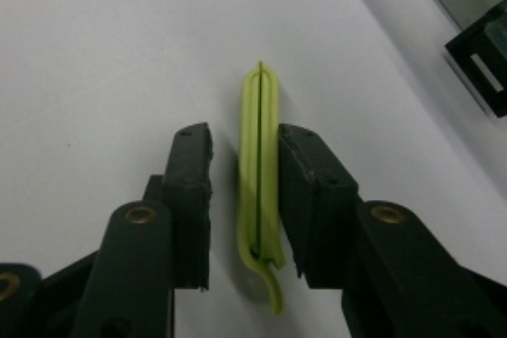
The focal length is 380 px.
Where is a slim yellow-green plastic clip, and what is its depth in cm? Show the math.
Position in the image: (260, 250)
Opposite edges: (255, 68), (261, 274)
Apparent size = √((261 − 255)² + (274 − 68)²) = 206 px
Real size ≈ 5.0 cm
Depth = focal length × real size / apparent size = 380 × 5.0 / 206 = 9.2 cm
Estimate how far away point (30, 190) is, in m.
0.113
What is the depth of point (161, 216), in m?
0.064
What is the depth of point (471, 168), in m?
0.112
